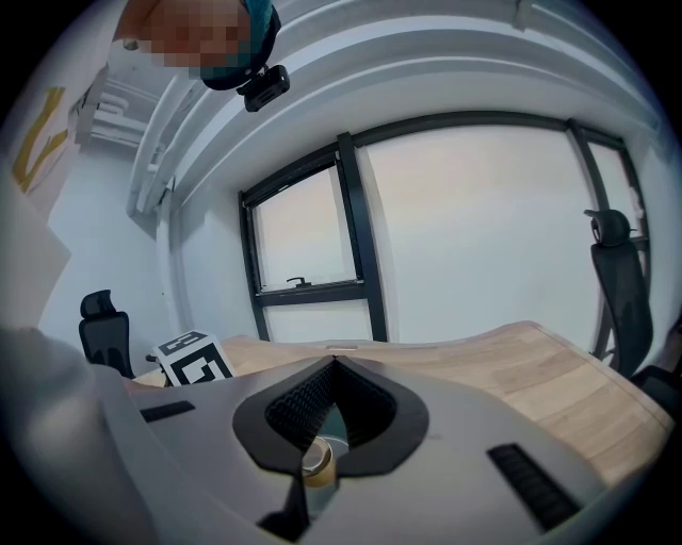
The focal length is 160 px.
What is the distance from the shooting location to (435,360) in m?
0.348

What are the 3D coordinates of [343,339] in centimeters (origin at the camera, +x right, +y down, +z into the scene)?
(1.4, 38.1, 90.1)

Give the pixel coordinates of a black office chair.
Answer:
(100,326)

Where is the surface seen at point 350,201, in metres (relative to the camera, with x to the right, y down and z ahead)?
(0.043, -0.358, 0.758)

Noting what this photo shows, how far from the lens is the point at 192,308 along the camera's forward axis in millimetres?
1066

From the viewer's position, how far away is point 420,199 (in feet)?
2.313

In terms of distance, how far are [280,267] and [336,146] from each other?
0.811 meters

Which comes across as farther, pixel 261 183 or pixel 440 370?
pixel 261 183

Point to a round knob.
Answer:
(314,462)

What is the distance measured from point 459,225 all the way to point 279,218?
40.55 inches

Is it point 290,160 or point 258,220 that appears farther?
point 258,220

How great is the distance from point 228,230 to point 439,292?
1.329 metres

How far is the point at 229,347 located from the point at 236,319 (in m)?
0.387

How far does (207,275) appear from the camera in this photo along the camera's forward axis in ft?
2.933

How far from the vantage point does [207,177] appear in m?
0.827

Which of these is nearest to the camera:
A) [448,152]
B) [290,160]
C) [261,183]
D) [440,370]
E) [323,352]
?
[440,370]

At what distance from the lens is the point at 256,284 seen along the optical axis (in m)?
1.050

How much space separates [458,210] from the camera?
64.3 cm

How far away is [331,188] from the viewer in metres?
0.841
